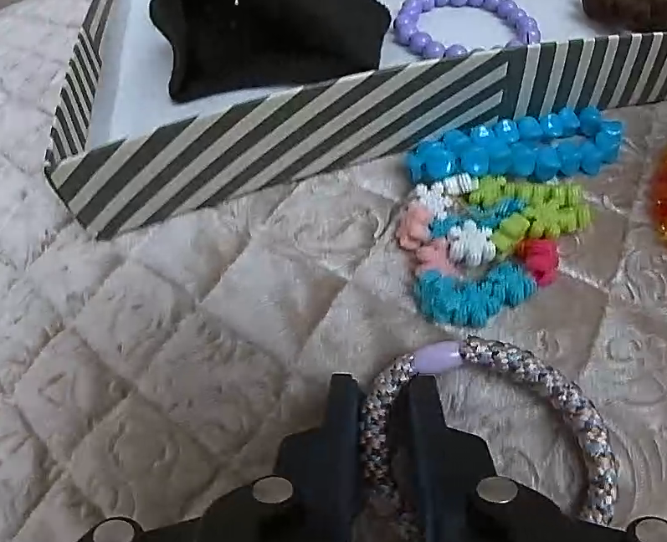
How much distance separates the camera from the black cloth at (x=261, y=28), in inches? 7.0 inches
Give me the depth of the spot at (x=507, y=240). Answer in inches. 5.2 inches
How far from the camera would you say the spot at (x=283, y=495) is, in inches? 3.1 inches
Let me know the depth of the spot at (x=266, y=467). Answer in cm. 11.4 centimeters
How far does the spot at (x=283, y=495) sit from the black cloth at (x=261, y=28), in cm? 16.3 centimeters
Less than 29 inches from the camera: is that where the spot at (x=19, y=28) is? Yes
